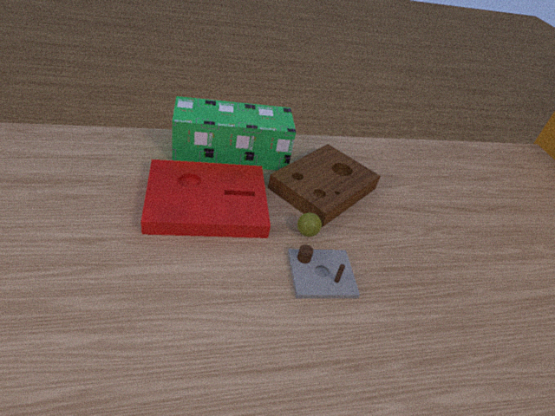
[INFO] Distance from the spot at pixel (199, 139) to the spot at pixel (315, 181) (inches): 8.7 inches
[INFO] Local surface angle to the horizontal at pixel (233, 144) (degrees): 90 degrees
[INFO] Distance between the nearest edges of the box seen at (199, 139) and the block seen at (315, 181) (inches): 0.5 inches
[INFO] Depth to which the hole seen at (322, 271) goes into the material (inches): 0.2 inches
